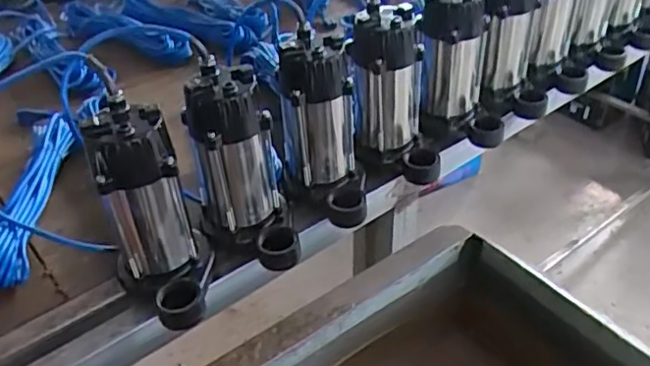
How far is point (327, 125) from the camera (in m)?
0.800
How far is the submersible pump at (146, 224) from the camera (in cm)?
74.3
